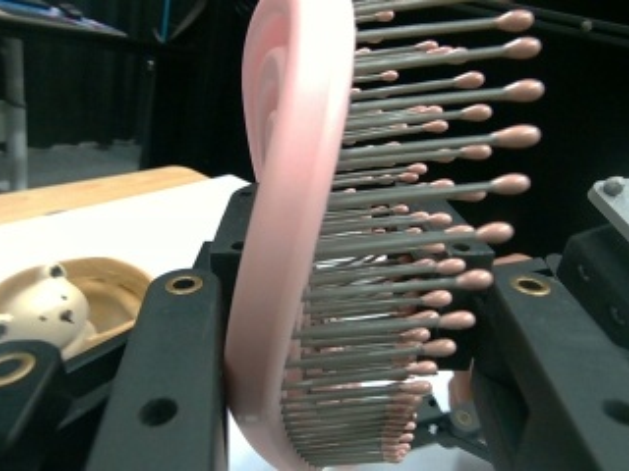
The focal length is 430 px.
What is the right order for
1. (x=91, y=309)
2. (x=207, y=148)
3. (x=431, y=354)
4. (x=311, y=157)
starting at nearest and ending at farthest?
1. (x=311, y=157)
2. (x=431, y=354)
3. (x=91, y=309)
4. (x=207, y=148)

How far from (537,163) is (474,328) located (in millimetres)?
1118

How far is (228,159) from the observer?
5.086 feet

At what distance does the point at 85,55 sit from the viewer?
2.051m

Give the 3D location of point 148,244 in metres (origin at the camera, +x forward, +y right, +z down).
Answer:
(0.406, -0.160, 0.008)

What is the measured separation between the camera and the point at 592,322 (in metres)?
0.066

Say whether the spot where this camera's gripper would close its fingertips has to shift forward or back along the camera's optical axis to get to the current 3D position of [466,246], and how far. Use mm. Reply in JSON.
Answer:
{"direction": "back", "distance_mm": 24}

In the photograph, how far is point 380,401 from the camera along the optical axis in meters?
0.092

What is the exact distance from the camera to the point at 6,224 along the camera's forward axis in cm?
37.0

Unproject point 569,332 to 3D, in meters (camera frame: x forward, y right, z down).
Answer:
(0.065, 0.038, 0.015)

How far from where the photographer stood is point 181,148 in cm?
148.9

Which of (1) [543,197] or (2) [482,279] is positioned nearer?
(2) [482,279]

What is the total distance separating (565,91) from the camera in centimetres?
100.6

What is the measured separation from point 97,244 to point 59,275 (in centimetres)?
23.5

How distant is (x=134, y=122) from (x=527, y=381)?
2.703m

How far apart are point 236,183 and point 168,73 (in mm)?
983

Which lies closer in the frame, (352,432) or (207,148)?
(352,432)

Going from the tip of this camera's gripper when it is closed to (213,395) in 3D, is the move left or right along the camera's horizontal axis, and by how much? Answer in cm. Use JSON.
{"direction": "left", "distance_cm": 2.0}

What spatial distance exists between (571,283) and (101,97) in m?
2.504

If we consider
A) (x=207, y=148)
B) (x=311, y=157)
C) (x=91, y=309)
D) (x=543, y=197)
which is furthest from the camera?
(x=207, y=148)

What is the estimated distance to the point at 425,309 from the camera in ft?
0.288

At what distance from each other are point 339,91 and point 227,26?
1414mm

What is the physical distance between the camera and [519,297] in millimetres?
74

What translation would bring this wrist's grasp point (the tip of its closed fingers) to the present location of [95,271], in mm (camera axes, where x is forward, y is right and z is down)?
(118, -127, 18)

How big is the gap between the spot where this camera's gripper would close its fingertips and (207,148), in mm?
1436

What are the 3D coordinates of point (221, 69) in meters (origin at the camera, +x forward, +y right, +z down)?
(1.356, -0.300, -0.532)
